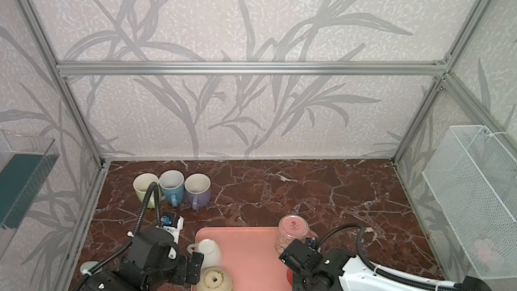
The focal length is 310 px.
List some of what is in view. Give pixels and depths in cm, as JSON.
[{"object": "lavender ceramic mug", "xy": [198, 186], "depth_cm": 108.5}, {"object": "blue polka dot mug", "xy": [171, 181], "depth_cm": 107.7}]
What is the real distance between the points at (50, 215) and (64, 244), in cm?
12.7
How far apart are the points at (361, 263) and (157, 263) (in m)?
0.372
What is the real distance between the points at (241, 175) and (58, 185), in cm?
62.2
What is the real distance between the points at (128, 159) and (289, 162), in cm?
64.4
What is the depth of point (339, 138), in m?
1.219
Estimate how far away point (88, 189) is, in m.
1.208
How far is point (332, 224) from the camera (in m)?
1.052
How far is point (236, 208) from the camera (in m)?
1.095
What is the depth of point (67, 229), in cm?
107.1
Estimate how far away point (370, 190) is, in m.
1.156
